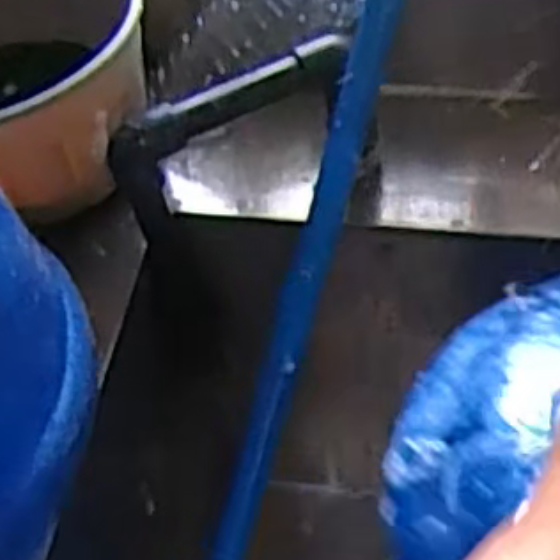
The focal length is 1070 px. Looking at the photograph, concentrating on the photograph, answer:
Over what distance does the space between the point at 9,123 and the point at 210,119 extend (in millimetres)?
103

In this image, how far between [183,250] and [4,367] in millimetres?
238

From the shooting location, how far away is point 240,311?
2.325ft

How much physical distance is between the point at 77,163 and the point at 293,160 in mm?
150

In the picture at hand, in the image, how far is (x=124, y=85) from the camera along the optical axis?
598 millimetres

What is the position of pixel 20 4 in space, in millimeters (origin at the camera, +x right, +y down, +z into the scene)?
(-152, -162, 656)

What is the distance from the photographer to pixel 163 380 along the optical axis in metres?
0.71

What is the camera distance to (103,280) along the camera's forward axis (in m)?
0.61

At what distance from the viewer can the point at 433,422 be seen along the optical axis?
1.479ft

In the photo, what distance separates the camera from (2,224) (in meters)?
0.46

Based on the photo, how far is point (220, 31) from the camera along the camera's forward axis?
2.062 ft

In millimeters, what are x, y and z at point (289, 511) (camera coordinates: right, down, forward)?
(8, 186, 858)

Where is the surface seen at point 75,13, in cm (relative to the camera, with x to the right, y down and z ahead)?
(-12.0, -15.7, 65.4)

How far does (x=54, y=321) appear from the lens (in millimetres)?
487

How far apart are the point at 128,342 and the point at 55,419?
0.625 ft

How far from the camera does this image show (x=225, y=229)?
0.67 m

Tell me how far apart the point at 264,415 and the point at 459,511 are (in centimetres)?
24.1
